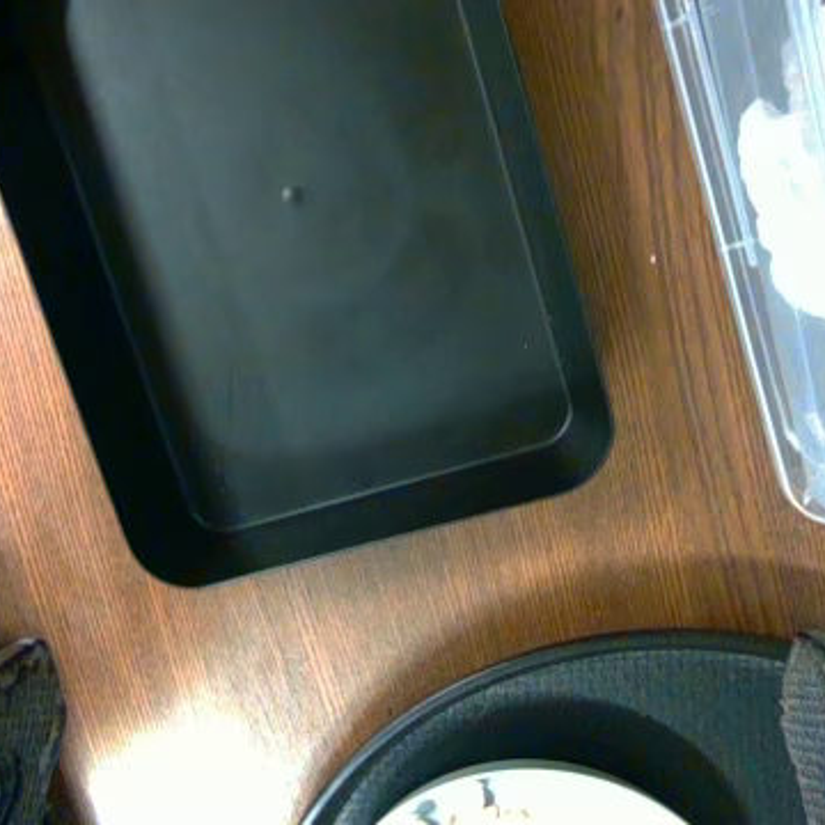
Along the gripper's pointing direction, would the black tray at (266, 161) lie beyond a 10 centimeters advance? yes
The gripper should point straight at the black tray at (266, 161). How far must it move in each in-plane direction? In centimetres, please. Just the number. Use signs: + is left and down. (6.4, -3.2)
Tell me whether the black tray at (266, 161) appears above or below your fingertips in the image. above
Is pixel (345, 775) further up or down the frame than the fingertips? down
